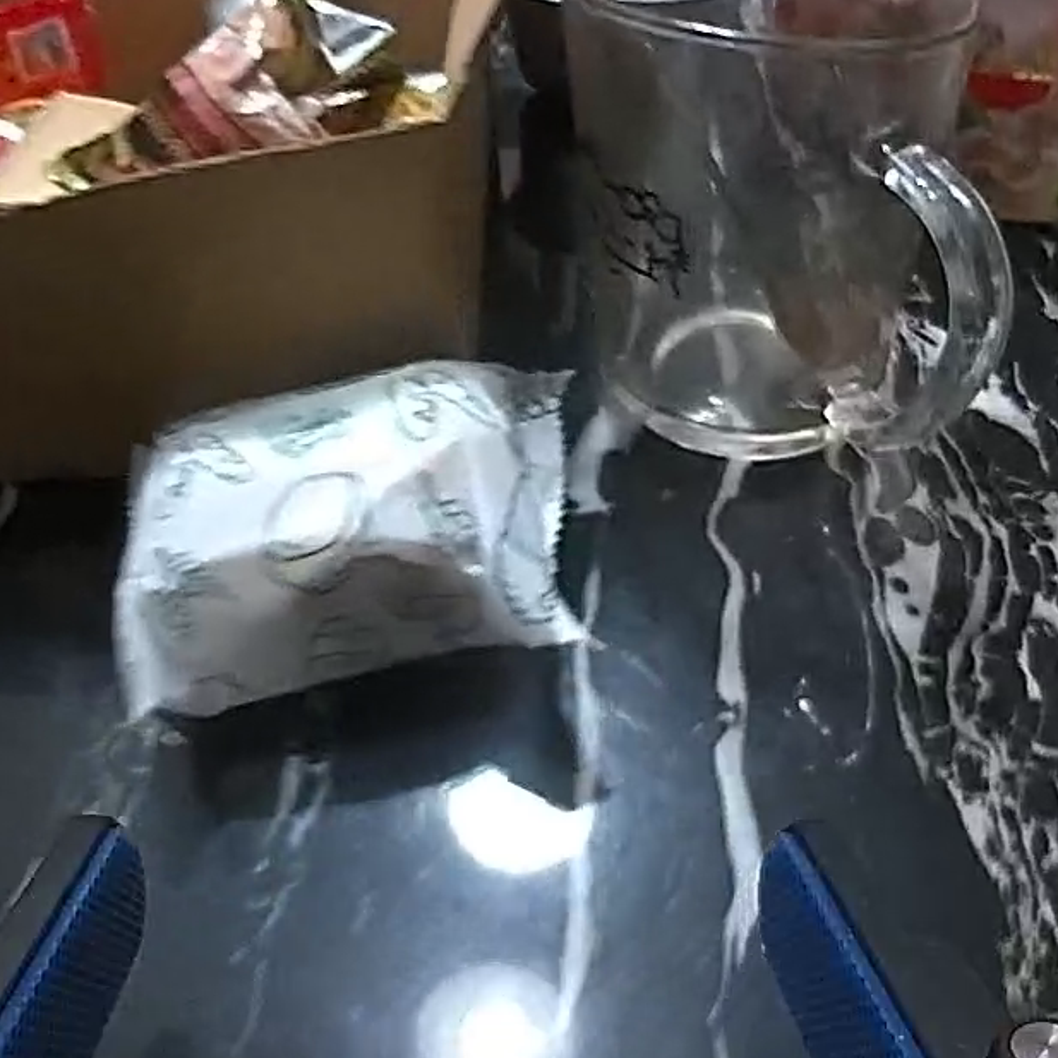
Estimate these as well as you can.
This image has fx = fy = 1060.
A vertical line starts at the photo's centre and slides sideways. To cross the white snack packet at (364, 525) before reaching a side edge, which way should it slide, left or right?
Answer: Left
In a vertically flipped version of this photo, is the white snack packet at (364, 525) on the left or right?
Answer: Left
